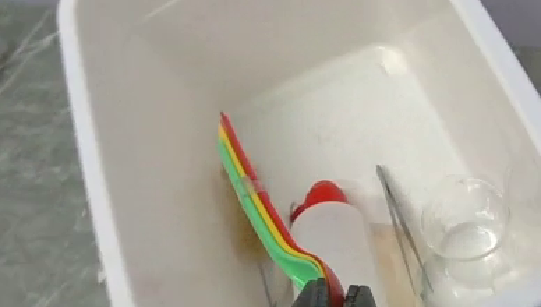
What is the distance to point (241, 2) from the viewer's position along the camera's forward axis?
1.563 ft

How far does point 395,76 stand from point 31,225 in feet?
1.190

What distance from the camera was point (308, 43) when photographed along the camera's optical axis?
0.520 m

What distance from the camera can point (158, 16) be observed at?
470 millimetres

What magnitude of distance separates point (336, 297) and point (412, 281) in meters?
0.322

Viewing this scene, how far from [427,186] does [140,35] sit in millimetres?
244

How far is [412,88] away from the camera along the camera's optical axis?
0.508 metres

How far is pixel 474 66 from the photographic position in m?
0.326

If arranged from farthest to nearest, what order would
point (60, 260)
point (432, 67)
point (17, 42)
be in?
point (17, 42)
point (60, 260)
point (432, 67)

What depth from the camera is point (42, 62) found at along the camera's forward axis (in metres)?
0.697

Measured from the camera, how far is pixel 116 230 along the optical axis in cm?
32.9

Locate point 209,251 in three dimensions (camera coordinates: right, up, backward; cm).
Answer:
(-4.0, -6.8, -42.0)

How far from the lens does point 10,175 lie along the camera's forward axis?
0.637 m

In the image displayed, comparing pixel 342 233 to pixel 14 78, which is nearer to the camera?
pixel 342 233

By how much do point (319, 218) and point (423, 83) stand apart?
150 mm

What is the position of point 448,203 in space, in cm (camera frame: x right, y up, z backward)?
(13.7, -3.8, -45.0)

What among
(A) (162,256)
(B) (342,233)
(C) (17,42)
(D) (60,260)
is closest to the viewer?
(A) (162,256)

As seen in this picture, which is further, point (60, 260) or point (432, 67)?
point (60, 260)

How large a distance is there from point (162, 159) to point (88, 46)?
8.5cm

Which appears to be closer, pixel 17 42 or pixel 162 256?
pixel 162 256

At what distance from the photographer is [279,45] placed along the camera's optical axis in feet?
1.697

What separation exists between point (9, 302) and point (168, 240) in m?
0.267

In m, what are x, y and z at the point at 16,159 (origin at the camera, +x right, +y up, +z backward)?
(-0.248, -0.009, -0.644)
